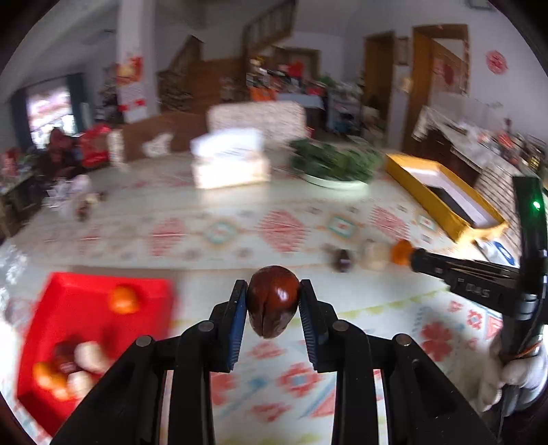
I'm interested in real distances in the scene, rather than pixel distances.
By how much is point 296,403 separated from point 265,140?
90.2 centimetres

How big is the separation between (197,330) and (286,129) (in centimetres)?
92.1

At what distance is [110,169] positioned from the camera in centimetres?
58.1

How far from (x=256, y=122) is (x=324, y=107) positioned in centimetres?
343.7

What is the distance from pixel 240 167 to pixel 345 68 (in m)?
4.839

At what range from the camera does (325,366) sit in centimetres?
6.3

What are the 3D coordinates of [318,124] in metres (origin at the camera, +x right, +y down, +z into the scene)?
(0.890, -2.100, 3.719)

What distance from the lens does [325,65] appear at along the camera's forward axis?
353.0cm

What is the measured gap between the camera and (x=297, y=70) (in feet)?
7.812

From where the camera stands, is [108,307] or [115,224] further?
[115,224]

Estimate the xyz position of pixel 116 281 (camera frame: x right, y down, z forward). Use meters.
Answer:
(-0.182, 0.059, 0.191)

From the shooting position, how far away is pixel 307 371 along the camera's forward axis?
156mm

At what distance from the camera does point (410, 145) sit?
2146 mm

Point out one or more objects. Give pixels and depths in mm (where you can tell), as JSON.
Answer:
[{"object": "red box", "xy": [85, 328]}, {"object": "large reddish-brown date", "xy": [272, 304], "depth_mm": 96}]

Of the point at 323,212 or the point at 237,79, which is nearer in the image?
the point at 323,212

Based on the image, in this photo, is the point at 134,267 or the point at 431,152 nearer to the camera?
the point at 134,267

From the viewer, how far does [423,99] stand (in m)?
1.789

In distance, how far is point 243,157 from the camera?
39.2 cm
